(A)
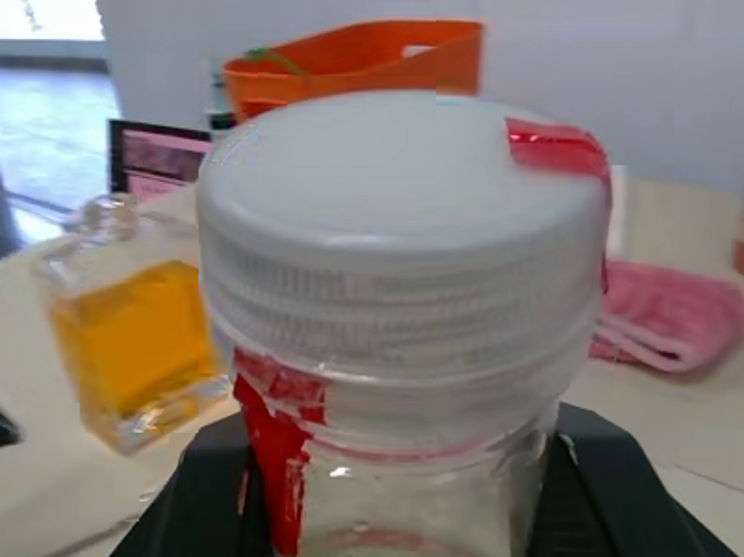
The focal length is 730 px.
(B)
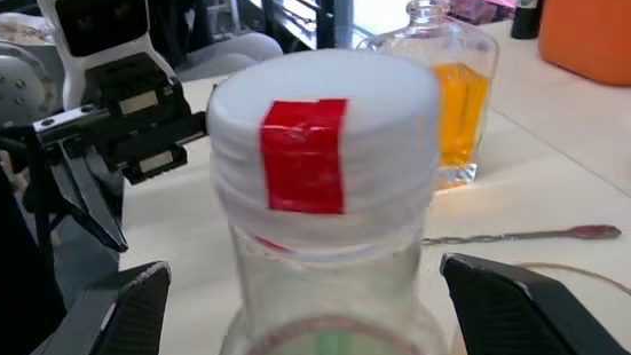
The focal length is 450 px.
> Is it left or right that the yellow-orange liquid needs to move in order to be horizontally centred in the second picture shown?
left
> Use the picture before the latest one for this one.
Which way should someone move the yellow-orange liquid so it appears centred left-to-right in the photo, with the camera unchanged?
right
